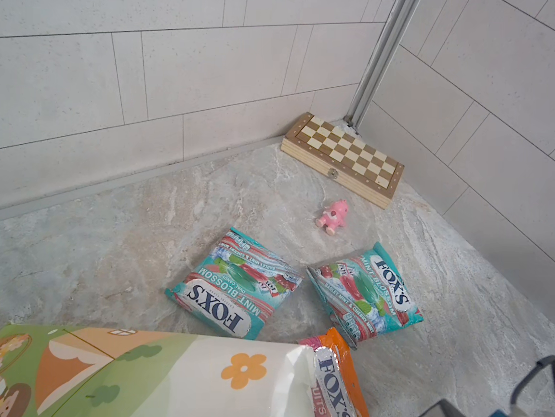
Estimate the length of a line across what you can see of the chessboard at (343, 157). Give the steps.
Actual size ≈ 24.3 cm
Opposite edges: (291, 127), (396, 187)
Size in the image = sqrt((396 - 291)^2 + (187 - 127)^2) = 121 px
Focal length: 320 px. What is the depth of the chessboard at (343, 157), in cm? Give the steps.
Depth = focal length * actual size / size in the image = 320 * 24.3 / 121 = 64.3 cm
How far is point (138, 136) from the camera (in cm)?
52.3
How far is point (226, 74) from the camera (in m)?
0.538
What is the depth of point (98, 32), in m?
0.392
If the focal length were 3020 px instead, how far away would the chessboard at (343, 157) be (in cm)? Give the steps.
Depth = focal length * actual size / size in the image = 3020 * 24.3 / 121 = 606.5 cm
